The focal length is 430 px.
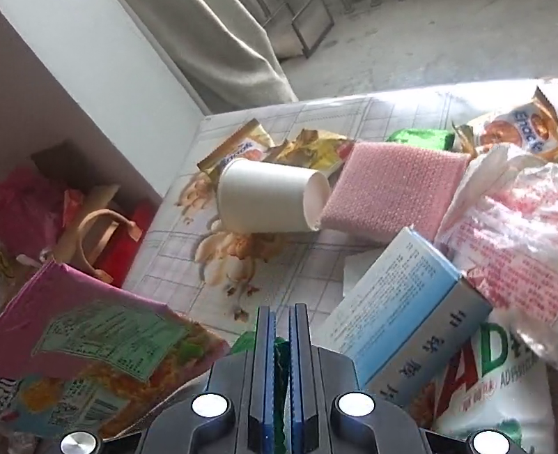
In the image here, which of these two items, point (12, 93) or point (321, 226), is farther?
point (12, 93)

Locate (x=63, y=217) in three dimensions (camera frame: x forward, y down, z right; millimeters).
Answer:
(1062, -26, -588)

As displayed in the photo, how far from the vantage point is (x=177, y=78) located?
1144 mm

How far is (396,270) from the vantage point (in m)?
0.220

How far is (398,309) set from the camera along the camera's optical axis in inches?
8.02

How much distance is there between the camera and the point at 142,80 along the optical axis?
41.02 inches

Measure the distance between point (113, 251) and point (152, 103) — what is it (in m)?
0.400

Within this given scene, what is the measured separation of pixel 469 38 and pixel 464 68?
204 millimetres

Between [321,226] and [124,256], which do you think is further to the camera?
[124,256]

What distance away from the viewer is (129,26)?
999 mm

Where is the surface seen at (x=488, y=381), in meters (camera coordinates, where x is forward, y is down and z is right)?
(0.175, 0.073, 0.098)

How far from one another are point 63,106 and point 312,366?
1.027m

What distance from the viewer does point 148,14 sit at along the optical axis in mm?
1043

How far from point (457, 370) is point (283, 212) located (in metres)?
0.205

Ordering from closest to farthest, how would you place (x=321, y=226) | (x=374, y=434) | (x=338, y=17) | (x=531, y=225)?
(x=374, y=434) → (x=531, y=225) → (x=321, y=226) → (x=338, y=17)

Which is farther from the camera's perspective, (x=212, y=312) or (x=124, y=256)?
(x=124, y=256)

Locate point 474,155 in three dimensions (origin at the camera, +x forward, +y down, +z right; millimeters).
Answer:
(307, -56, 152)

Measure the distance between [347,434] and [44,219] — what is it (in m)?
1.172

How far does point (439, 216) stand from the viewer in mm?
277

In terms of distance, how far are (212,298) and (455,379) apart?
0.246 metres

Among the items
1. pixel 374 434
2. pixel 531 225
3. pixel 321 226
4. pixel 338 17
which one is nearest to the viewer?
pixel 374 434

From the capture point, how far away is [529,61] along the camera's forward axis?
106.6 centimetres

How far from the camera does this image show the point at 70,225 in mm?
1036
